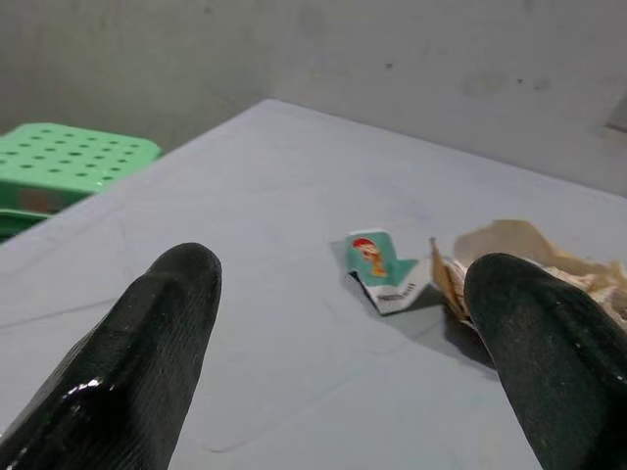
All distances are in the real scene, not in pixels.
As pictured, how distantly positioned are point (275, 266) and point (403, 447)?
15.5cm

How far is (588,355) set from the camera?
0.062 m

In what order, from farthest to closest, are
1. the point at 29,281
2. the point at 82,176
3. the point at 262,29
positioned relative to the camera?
the point at 262,29, the point at 82,176, the point at 29,281

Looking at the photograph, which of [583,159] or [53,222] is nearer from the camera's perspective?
[53,222]

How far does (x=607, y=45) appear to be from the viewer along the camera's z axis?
823 mm

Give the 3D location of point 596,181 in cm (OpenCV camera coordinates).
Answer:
(62.4, -12.5, 87.9)

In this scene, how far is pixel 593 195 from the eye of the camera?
2.778 feet

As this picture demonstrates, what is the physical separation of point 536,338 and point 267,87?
86.4 cm

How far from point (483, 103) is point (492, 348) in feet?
2.905

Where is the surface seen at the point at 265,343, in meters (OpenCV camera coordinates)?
(-0.031, 0.063, 0.234)

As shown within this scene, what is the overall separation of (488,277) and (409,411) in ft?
0.495

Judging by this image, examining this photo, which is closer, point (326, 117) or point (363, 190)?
point (363, 190)

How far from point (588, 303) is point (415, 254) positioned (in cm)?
30.7

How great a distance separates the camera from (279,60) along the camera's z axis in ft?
2.734

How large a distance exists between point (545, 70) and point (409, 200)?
58.9 cm

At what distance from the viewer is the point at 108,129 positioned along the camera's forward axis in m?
0.917

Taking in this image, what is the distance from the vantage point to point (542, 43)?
828 millimetres

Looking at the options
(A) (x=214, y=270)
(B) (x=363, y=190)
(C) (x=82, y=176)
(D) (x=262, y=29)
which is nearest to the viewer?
(A) (x=214, y=270)

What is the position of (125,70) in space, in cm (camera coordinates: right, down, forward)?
(-41.6, -36.2, 85.1)

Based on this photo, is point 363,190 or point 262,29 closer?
point 363,190

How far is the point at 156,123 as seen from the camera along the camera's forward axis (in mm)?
898

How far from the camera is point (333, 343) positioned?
248 mm

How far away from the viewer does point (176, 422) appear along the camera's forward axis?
74 millimetres
